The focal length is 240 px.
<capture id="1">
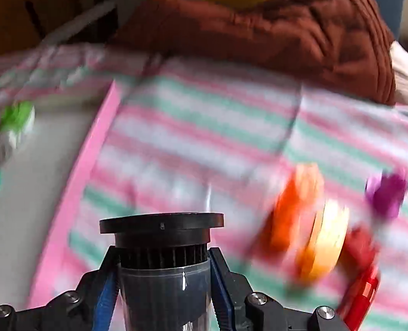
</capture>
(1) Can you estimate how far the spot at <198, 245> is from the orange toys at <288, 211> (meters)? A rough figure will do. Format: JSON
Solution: {"value_m": 0.12}
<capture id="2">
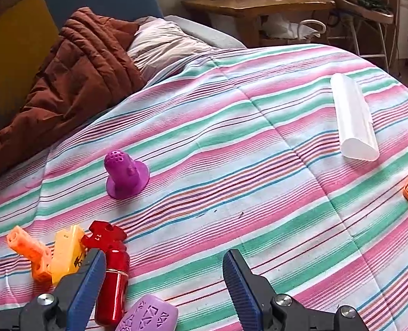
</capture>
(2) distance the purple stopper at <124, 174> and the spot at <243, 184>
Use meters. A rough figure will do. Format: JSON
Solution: {"value_m": 0.13}
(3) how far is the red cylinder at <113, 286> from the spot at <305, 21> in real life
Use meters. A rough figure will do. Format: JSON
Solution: {"value_m": 0.90}
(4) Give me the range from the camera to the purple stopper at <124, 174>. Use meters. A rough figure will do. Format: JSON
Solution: {"value_m": 0.25}
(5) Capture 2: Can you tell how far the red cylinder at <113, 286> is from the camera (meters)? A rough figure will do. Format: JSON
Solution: {"value_m": 0.16}
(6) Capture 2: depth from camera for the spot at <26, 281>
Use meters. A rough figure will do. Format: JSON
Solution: {"value_m": 0.19}
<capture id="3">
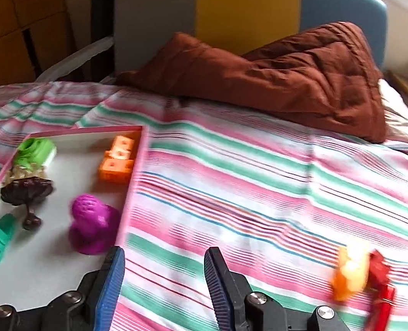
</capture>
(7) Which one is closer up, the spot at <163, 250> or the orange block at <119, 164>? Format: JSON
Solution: {"value": "spot at <163, 250>"}
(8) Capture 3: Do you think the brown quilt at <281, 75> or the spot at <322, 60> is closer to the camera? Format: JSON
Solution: {"value": "brown quilt at <281, 75>"}
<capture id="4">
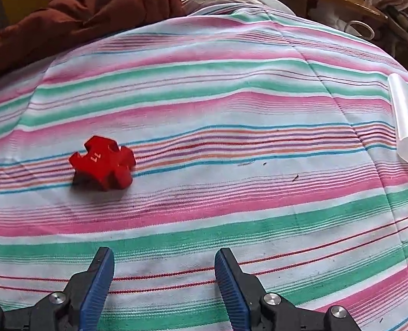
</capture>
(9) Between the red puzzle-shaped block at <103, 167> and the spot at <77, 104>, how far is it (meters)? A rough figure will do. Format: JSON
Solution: {"value_m": 0.10}
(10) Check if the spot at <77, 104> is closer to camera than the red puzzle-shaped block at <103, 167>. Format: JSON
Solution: {"value": false}
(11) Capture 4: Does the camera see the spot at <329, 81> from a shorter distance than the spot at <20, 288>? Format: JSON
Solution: {"value": false}
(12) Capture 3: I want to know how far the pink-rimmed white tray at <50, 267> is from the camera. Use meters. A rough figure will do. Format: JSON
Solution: {"value_m": 0.17}
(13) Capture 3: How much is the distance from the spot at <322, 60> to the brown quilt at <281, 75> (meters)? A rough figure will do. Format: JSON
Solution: {"value_m": 0.16}
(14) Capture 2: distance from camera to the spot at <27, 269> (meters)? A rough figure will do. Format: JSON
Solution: {"value_m": 0.20}
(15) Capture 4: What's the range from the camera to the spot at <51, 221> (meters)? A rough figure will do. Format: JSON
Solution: {"value_m": 0.13}
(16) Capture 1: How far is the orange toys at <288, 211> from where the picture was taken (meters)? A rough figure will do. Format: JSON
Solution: {"value_m": 0.18}
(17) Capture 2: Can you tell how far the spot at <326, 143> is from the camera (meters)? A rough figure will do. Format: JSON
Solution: {"value_m": 0.25}
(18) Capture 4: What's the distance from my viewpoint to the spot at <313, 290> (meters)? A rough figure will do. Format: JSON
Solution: {"value_m": 0.12}
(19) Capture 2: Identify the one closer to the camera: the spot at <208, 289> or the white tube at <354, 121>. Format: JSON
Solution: {"value": "spot at <208, 289>"}
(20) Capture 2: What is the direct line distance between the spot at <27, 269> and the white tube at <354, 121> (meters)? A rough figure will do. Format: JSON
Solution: {"value_m": 0.42}
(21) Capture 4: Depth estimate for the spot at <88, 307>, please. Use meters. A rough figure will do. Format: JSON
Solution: {"value_m": 0.07}
